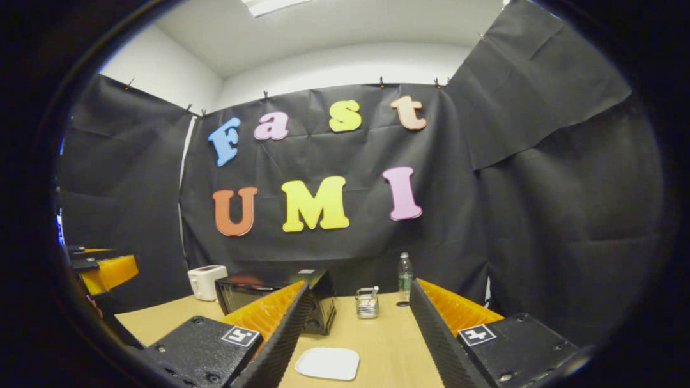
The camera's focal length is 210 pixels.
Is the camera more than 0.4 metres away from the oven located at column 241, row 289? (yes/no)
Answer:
yes
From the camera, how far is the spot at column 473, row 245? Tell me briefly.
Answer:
It's 0.878 metres away.
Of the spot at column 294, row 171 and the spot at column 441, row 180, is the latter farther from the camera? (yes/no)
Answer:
no
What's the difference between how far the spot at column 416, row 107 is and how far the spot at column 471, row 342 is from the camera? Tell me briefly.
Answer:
I'd say 1.130 metres.
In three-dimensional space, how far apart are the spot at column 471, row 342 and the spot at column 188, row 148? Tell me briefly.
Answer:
~1.874 metres
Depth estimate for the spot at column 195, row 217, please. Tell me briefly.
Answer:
It's roughly 1.118 metres from the lens.
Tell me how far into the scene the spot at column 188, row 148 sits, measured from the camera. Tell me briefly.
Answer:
About 1.275 metres from the camera.
